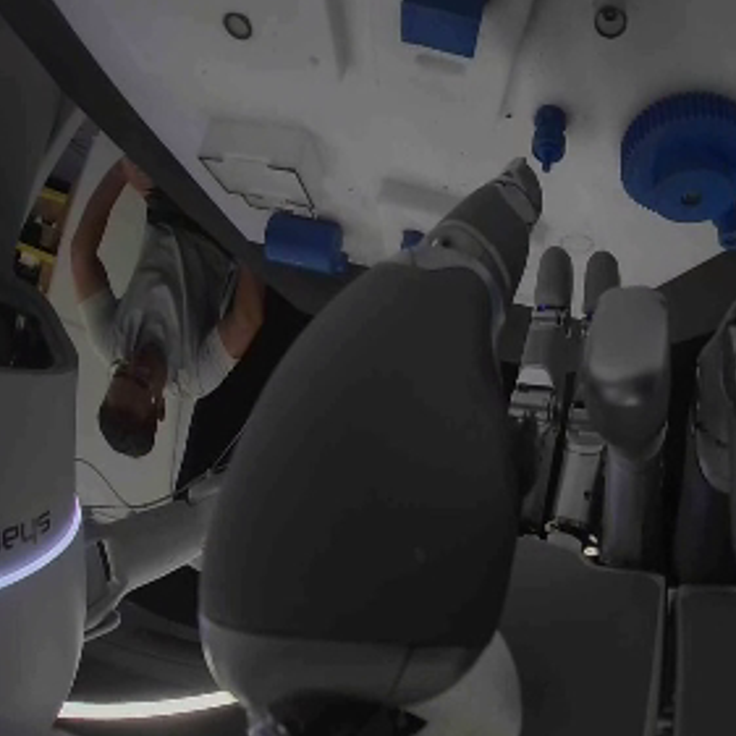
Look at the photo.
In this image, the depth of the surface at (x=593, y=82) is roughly 9 cm.
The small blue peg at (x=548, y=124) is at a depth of 11 cm.
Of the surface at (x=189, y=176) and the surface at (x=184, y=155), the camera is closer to the surface at (x=184, y=155).
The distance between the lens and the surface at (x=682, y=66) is 6 cm.
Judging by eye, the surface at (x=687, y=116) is 7 cm from the camera.
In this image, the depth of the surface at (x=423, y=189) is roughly 19 cm.
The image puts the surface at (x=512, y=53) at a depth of 9 cm.
